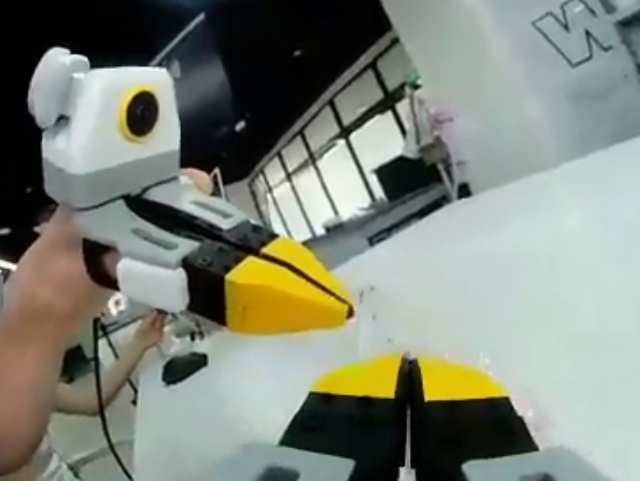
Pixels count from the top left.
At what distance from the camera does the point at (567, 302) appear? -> About 0.26 meters
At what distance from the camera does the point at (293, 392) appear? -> About 0.37 meters
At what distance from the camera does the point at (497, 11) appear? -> About 2.18 meters
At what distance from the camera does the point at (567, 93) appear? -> About 2.08 meters
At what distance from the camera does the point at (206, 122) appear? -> About 0.88 meters
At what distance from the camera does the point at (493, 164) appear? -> About 2.57 meters
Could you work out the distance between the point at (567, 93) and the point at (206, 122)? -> About 2.51 meters
